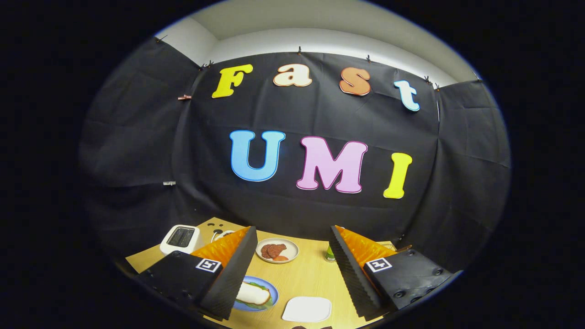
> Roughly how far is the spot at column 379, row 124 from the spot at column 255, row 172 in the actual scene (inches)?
approx 29.7 in
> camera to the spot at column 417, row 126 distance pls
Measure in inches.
It's roughly 25.4 in from the lens.
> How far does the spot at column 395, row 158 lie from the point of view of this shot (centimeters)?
68.3 cm.
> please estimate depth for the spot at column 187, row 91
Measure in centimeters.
Somewhere near 82.7 cm.
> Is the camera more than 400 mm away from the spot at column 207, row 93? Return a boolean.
True
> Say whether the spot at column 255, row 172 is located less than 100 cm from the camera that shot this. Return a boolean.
True
